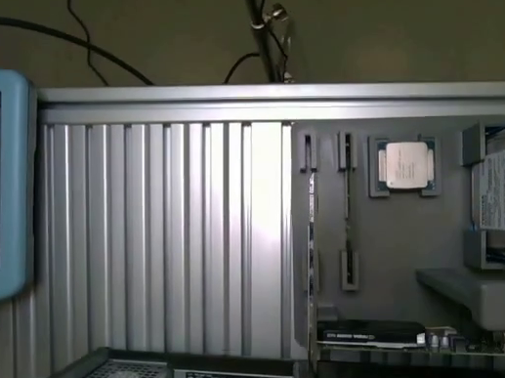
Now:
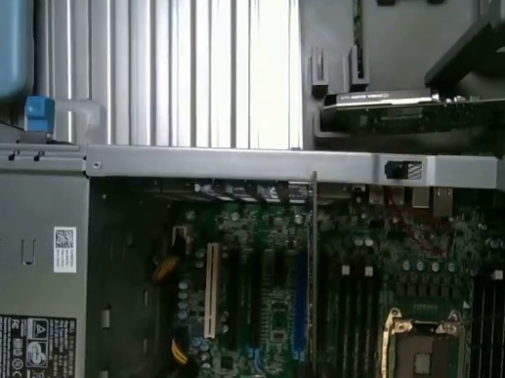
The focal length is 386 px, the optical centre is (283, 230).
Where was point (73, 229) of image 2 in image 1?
out of view
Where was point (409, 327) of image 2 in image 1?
out of view
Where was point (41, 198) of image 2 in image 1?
out of view
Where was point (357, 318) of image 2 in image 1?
out of view
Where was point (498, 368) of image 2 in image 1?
out of view
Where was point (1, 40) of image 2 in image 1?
[2, 245]
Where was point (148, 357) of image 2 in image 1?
out of view
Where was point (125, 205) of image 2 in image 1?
out of view
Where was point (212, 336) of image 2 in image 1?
out of view
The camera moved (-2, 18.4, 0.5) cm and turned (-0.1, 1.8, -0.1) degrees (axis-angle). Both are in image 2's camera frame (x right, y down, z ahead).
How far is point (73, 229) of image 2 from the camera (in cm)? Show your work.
Match in image 1: out of view, so can't triangulate
Depth by eye ≈ 21.5 cm
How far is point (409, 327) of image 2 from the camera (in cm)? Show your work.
Match in image 1: out of view, so can't triangulate
Depth by eye ≈ 35.7 cm
